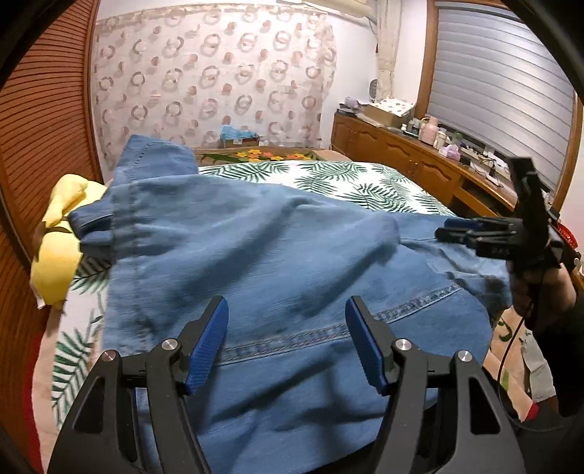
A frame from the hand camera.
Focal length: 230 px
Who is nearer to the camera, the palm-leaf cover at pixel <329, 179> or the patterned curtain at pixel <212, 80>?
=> the palm-leaf cover
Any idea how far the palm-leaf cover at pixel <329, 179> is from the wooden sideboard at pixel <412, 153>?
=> approx. 1.3 m
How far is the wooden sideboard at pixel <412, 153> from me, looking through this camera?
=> approx. 1.3 m
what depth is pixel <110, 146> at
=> approx. 1.4 m
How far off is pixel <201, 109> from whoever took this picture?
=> approx. 1.5 m
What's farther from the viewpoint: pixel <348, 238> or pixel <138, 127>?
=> pixel <138, 127>
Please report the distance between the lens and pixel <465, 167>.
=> approx. 1.0 m
